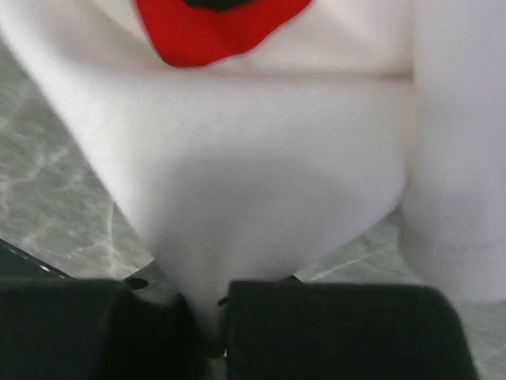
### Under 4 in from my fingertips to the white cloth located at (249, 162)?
Yep.

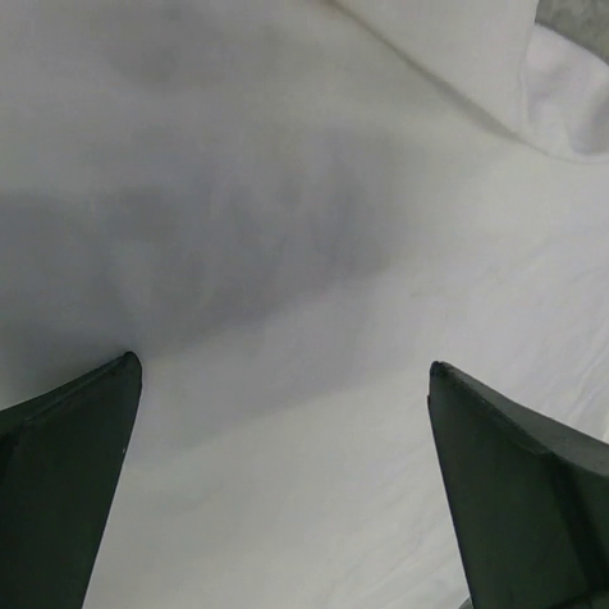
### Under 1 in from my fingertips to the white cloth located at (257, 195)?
Nope.

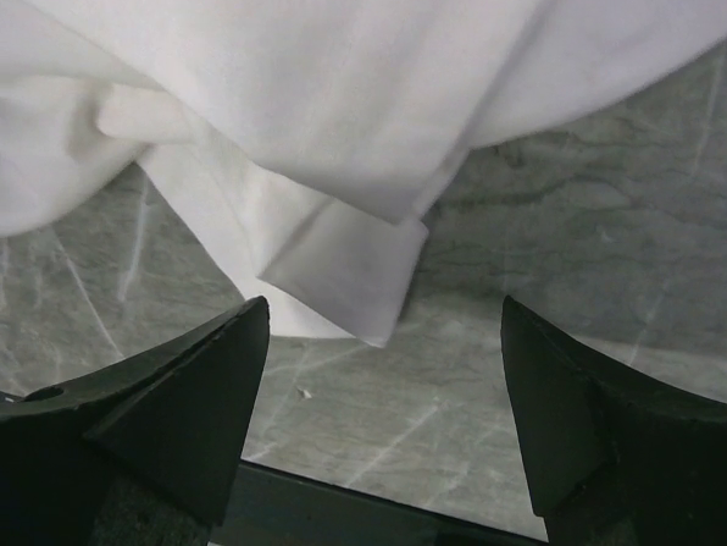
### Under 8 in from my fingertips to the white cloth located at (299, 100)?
Yep.

